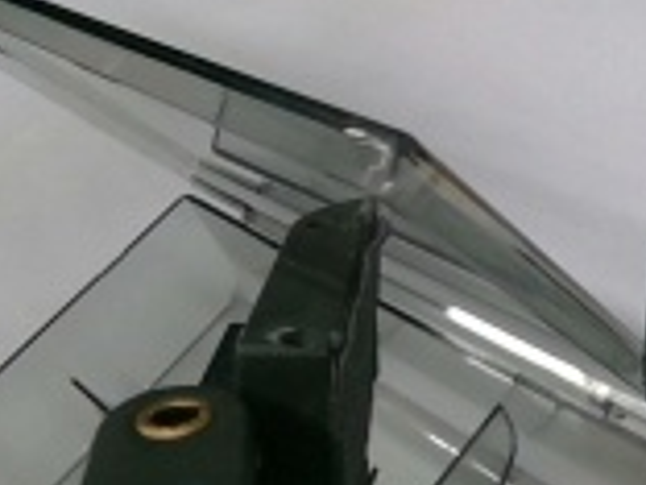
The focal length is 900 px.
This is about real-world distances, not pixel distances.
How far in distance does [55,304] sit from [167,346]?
0.072 meters

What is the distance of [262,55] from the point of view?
40.4 cm

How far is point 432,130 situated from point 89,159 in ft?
0.530

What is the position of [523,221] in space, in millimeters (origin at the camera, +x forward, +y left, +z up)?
(276, -63, 6)

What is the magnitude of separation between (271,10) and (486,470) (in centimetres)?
27.0

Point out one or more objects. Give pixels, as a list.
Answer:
- tilted lid [233,130]

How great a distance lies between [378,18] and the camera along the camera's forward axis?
387 millimetres

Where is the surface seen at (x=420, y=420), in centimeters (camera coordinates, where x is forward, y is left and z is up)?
(24.4, -2.7, -4.8)

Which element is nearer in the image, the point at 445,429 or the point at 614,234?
the point at 445,429

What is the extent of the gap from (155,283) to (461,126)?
120 mm

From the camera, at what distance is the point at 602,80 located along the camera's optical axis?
11.99 inches

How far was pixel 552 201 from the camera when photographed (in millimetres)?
278

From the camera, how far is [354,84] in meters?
0.362

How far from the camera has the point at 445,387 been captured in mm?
247

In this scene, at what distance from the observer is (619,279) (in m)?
0.248

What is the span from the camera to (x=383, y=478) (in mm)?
238

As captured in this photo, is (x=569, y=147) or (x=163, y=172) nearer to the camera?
(x=569, y=147)

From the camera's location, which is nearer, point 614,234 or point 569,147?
point 614,234
